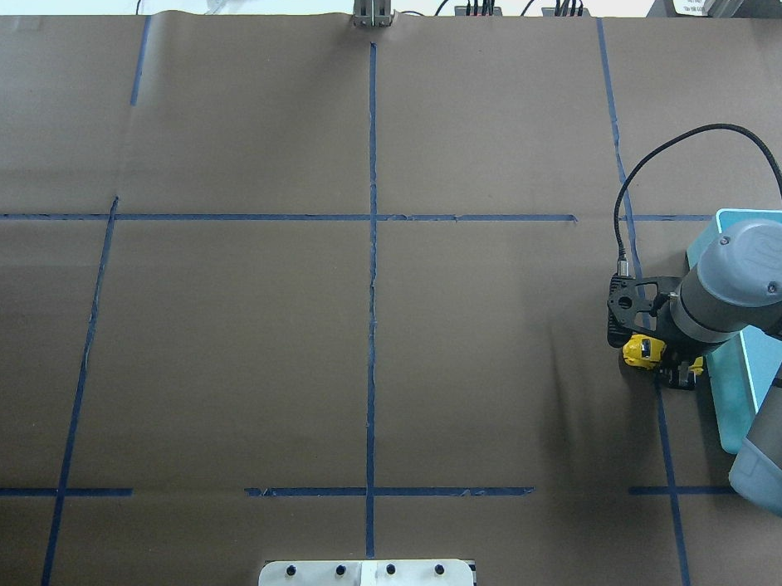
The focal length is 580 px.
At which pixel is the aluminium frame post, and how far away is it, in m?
(371, 7), 0.990 m
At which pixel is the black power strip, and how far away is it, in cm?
(574, 7), 112.8 cm
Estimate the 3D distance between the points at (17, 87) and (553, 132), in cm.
90.1
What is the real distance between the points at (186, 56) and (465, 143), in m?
0.504
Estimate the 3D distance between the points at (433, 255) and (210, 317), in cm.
34.1
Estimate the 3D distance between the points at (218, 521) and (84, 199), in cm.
52.9
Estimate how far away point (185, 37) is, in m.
1.019
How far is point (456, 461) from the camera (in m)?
0.769
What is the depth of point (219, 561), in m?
0.727
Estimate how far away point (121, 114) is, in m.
0.964
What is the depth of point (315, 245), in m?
0.884
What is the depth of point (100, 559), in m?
0.726
